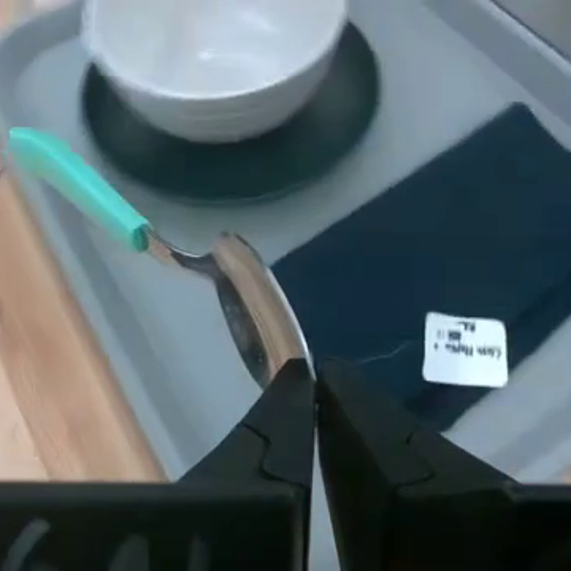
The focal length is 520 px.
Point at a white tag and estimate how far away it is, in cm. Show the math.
Location: (463, 340)
Edges: (425, 347), (506, 353)
Size in the image = √((506 - 425)² + (353 - 347)²) = 81 px
Actual size ≈ 4.4 cm
Distance from the camera = focal length · actual size / size in the image = 520 · 4.4 / 81 = 28.2 cm
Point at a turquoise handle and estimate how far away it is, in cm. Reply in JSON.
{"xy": [129, 222], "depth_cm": 14.9}
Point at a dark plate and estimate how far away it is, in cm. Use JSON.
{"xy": [252, 168], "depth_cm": 32.1}
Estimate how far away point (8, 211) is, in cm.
33.8
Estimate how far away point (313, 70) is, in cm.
27.5
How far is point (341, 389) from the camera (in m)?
0.088
